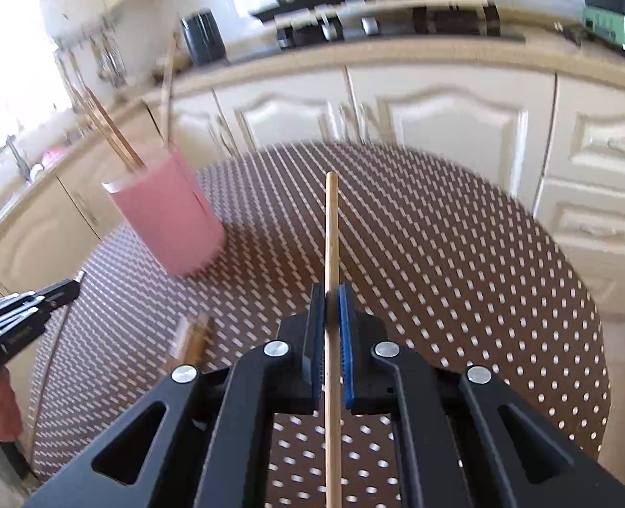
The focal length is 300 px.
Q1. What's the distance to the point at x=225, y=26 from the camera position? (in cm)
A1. 108.6

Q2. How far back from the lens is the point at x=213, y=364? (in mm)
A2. 198

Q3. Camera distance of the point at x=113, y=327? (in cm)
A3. 24.4

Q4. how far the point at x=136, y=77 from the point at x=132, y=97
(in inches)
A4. 4.1

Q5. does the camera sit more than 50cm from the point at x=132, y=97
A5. yes

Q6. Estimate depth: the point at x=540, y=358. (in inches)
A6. 5.3

